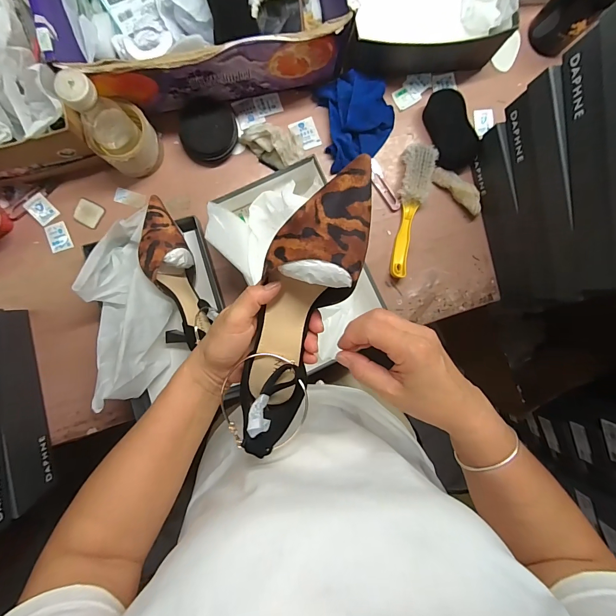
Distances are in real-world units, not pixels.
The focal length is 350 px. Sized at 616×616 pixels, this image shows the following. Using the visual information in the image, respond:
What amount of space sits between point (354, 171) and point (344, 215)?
0.106 ft

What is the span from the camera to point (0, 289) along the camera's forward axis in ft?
1.910

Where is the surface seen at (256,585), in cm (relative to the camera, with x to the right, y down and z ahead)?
(-3.0, 16.2, 20.4)

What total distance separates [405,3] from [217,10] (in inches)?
12.05

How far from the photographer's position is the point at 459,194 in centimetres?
60.5

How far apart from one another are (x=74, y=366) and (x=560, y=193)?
30.75 inches

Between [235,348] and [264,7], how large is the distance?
0.578m

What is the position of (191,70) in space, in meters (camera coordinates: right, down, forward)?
(-0.162, -0.331, 0.487)

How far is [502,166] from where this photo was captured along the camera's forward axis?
55.2 centimetres

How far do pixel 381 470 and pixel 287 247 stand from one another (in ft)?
0.690

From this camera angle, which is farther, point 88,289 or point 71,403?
point 71,403

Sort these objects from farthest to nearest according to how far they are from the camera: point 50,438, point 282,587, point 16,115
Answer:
point 50,438
point 16,115
point 282,587

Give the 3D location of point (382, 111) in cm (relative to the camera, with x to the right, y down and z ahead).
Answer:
(12.5, -32.9, 58.5)

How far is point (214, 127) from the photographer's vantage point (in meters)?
0.565

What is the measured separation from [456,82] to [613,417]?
0.765 m

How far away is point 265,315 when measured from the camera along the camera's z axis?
33.7 cm

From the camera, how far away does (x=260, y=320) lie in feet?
1.106

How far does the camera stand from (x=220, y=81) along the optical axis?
20.68 inches

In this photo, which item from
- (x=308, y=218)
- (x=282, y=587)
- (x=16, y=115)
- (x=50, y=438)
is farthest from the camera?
(x=50, y=438)

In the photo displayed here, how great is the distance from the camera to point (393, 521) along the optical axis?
242 mm

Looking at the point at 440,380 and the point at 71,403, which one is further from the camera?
the point at 71,403

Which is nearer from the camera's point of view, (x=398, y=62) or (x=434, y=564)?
(x=434, y=564)

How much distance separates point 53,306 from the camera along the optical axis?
1.931 feet
